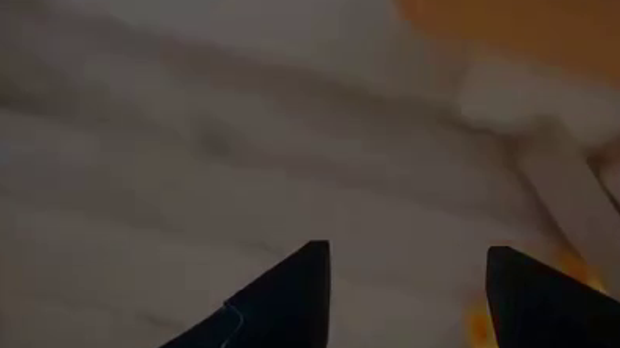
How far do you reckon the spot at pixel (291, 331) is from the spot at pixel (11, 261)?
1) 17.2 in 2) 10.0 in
2
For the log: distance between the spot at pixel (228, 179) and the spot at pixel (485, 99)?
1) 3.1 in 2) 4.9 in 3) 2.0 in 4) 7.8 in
2
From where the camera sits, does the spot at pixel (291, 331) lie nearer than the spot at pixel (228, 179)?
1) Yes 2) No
1
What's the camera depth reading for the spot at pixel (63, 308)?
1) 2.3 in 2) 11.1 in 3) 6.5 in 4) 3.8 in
2
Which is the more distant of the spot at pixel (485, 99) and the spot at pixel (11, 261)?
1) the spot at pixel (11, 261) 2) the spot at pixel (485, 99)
1
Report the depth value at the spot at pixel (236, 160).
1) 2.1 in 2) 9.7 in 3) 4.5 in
2
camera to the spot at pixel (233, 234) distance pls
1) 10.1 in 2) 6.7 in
1
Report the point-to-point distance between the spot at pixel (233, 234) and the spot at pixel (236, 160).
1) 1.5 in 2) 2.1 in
1
